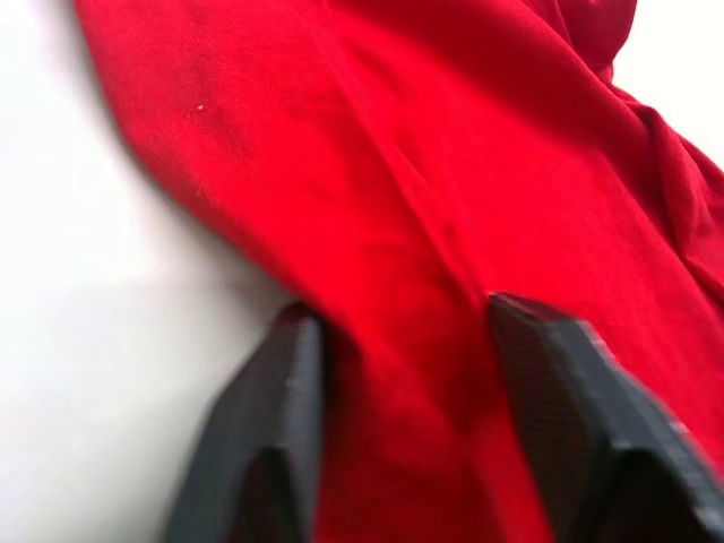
**Question:** If I drew a straight line from the surface at (661, 239) to the surface at (179, 248), how long would it be?
[A] 8 cm [B] 14 cm
**Answer:** [B]

**Question:** How far is the surface at (397, 139) from me, looking through this camera?
[A] 46 cm [B] 6 cm [C] 11 cm [D] 23 cm
**Answer:** [C]

**Question:** Depth to the surface at (491, 78), please.
[A] 14 cm [B] 7 cm [C] 27 cm [D] 4 cm
**Answer:** [A]

**Question:** Tell me how far into the scene the surface at (98, 196) sits, measured from the camera.
[A] 10 cm [B] 14 cm [C] 20 cm
**Answer:** [A]

**Question:** Which of the two, the surface at (626, 205) or the surface at (179, 248), is further from the camera?
[A] the surface at (626, 205) [B] the surface at (179, 248)
**Answer:** [A]

**Question:** How far off is the surface at (617, 195) from the surface at (491, 78)?
[A] 8 cm [B] 12 cm [C] 6 cm
**Answer:** [C]

**Question:** What depth does the camera see the surface at (661, 239) at?
[A] 5 cm [B] 8 cm [C] 14 cm
**Answer:** [C]

**Question:** Quick one: depth of the surface at (617, 195)?
[A] 138 cm [B] 31 cm [C] 15 cm [D] 65 cm
**Answer:** [C]

